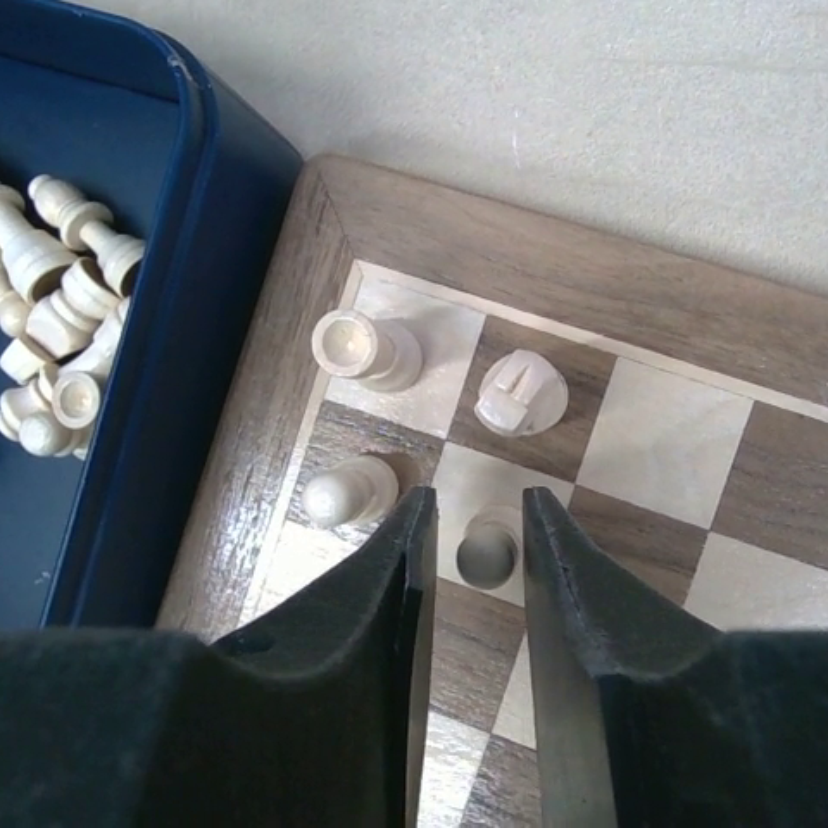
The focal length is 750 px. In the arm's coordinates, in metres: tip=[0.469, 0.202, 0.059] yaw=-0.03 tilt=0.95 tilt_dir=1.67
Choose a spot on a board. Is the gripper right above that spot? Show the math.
Board: pixel (809, 509)
Where the gripper would land: (494, 497)
Offset right in the picture ≈ 0.068 m
Offset up in the picture ≈ -0.002 m
Picture right, in the arm's axes = (cos(yaw), sin(yaw)) = (cos(-0.03), sin(-0.03)) = (1.000, -0.030)
Picture up, in the arm's axes = (-sin(yaw), cos(yaw)) = (0.030, 1.000)
Move = offset right × picture right + offset up × picture up = 0.068 × (1.000, -0.030) + (-0.002) × (0.030, 1.000) = (0.068, -0.004) m
New position = tip + move = (0.469, 0.202) + (0.068, -0.004) = (0.537, 0.198) m
Distance to move = √(0.068² + (-0.004)²) = 0.068 m
Lined up (within 0.02 m)? 0.068 ≥ 0.02, so no
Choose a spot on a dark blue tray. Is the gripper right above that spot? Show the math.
Dark blue tray: pixel (62, 90)
Where the gripper would land: (494, 497)
Offset right in the picture ≈ -0.125 m
Offset up in the picture ≈ 0.113 m
Picture right, in the arm's axes = (cos(yaw), sin(yaw)) = (cos(-0.03), sin(-0.03)) = (1.000, -0.030)
Picture up, in the arm's axes = (-sin(yaw), cos(yaw)) = (0.030, 1.000)
Move = offset right × picture right + offset up × picture up = -0.125 × (1.000, -0.030) + 0.113 × (0.030, 1.000) = (-0.122, 0.117) m
New position = tip + move = (0.469, 0.202) + (-0.122, 0.117) = (0.347, 0.319) m
Distance to move = √((-0.122)² + 0.117²) = 0.169 m
Lined up (within 0.02 m)? 0.169 ≥ 0.02, so no
